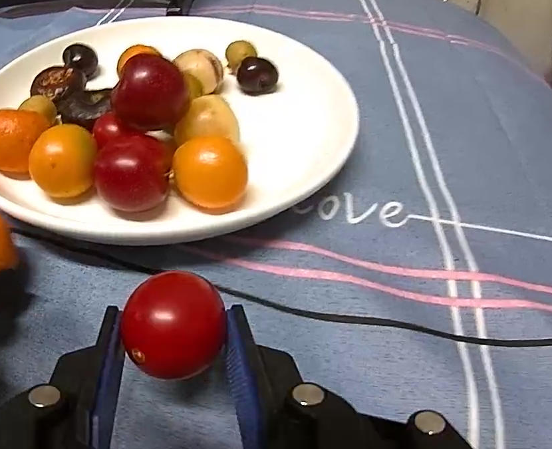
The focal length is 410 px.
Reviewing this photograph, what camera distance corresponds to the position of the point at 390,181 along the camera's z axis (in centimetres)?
23.8

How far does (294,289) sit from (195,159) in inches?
2.96

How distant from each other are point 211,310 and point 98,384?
0.041 meters

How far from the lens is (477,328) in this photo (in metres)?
0.173

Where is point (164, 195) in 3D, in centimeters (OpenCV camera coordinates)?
(-5.2, -1.4, 18.6)

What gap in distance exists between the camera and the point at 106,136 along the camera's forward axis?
0.201 metres

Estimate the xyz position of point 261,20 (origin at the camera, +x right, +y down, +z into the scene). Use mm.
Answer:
(-6, -208, 385)

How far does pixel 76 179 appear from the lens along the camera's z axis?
183 millimetres

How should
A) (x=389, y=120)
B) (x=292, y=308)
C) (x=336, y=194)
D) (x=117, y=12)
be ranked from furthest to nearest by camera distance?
(x=117, y=12)
(x=389, y=120)
(x=336, y=194)
(x=292, y=308)

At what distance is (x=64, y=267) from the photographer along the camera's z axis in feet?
0.572

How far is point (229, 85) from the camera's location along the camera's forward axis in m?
0.295

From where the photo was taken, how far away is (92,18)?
401 millimetres

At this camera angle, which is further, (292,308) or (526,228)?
(526,228)

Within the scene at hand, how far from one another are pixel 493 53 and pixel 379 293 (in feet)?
1.221

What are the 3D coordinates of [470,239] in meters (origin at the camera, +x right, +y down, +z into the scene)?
(0.110, 0.008, 0.210)

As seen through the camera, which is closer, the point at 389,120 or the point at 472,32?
the point at 389,120

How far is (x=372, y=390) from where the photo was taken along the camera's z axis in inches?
6.02

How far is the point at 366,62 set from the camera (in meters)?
0.337

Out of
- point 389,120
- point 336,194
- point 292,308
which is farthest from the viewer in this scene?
point 389,120

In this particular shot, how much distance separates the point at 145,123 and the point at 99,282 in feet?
0.267

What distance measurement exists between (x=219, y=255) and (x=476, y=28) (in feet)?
1.578

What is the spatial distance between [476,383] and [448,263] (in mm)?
64
